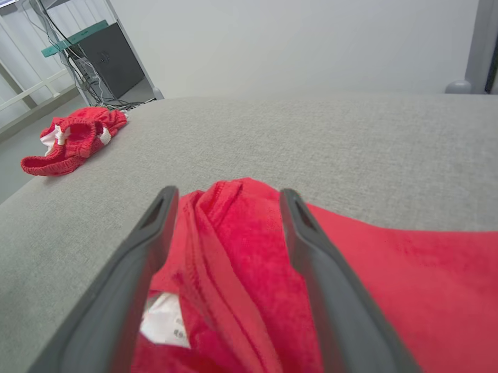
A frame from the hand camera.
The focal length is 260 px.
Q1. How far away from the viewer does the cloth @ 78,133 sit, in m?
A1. I'd estimate 0.386 m.

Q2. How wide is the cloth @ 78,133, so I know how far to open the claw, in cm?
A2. 8.3 cm

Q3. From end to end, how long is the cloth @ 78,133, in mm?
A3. Best guess, 160 mm.

